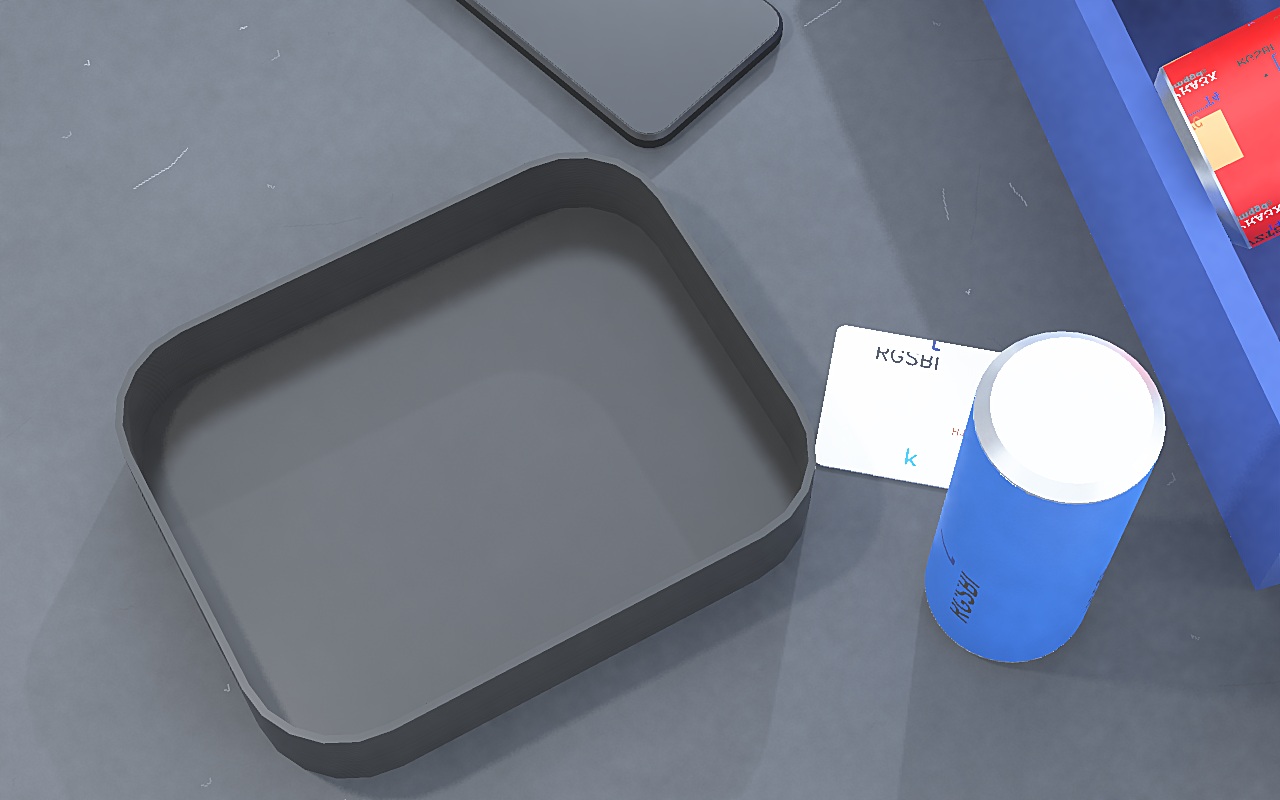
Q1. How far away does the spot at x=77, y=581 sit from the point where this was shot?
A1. 0.768 meters

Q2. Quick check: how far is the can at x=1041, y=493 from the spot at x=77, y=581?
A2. 0.323 meters

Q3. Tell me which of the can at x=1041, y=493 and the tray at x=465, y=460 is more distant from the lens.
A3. The tray

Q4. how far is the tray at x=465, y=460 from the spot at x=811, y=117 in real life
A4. 0.183 meters

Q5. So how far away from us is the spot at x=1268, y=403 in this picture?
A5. 0.714 meters

